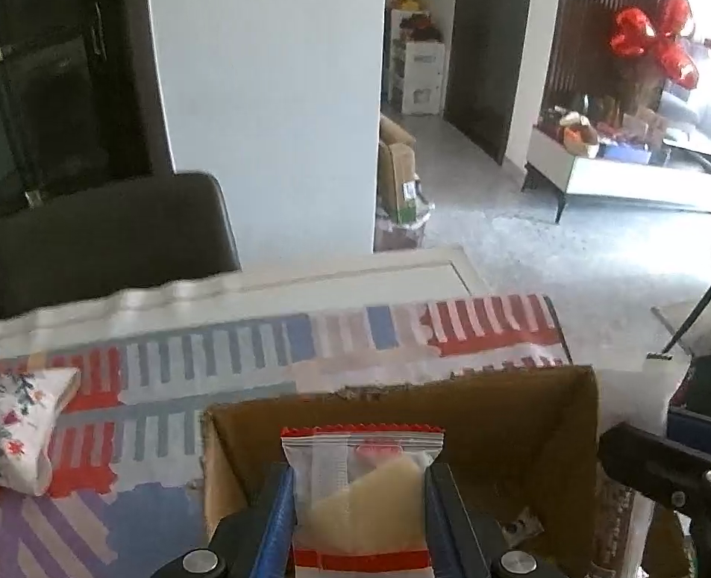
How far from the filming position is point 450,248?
0.62m

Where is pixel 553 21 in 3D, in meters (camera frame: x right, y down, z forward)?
(0.968, -1.385, 1.870)

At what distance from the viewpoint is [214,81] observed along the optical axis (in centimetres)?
108.2

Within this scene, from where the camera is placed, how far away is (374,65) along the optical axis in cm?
116.7

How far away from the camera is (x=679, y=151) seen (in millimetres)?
2296

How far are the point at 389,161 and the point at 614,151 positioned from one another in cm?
129.9

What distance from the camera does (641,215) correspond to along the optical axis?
7.620ft

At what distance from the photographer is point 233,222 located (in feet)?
4.46

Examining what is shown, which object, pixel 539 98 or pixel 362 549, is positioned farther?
pixel 539 98

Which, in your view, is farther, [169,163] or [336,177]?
[336,177]

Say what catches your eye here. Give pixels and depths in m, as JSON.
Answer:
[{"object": "open cardboard box", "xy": [577, 451], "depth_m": 0.270}]

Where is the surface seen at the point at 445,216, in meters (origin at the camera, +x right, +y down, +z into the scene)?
(0.426, -0.353, 2.146)

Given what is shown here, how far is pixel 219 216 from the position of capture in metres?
0.58

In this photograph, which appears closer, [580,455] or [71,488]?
[580,455]

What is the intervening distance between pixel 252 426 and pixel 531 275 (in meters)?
1.76

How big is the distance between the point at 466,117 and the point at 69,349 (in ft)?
10.39

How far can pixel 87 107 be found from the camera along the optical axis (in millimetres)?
1095

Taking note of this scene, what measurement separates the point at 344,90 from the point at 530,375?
44.44 inches
